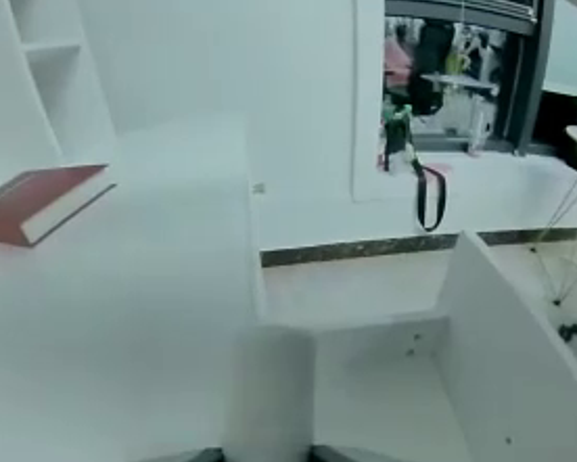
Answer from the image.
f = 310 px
[request] Where along the depth axis is pixel [456, 442], counting from the camera?
[reply] It's 30.0 cm away.
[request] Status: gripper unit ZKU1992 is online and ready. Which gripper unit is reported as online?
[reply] The gripper unit reported as online is ZKU1992.
[request] Any idea how far the drawer seen at [467, 350] is from pixel [26, 103]?
[reply] The distance is about 77.8 cm.
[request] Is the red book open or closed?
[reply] Closed
[request] camera to the drawer seen at [467, 350] longer than camera to pixel [197, 299]?
[reply] Yes
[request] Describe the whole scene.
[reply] A red book lies on a white surface at the left, beside a white shelf unit. At the lower right is an open white compartment that looks empty. Behind it are a pale wall and a dark-framed window, with a black strap loop hanging from the sill.
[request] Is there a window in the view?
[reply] Yes, at the upper right.
[request] I'd like the distance from the camera to pixel [509, 293].
[reply] Its depth is about 26.1 cm.
